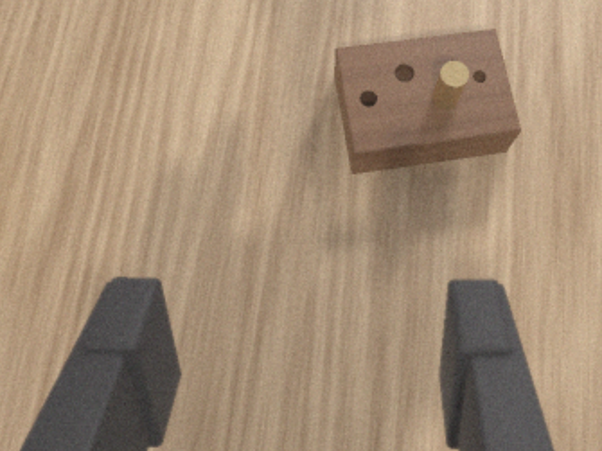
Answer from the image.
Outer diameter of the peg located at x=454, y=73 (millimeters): 10 mm
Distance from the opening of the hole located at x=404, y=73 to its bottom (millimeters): 5 mm
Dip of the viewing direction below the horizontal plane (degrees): 75°
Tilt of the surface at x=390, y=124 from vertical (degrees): 90°
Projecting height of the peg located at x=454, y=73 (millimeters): 19 mm
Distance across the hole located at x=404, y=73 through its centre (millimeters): 7 mm
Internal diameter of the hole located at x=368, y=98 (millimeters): 7 mm
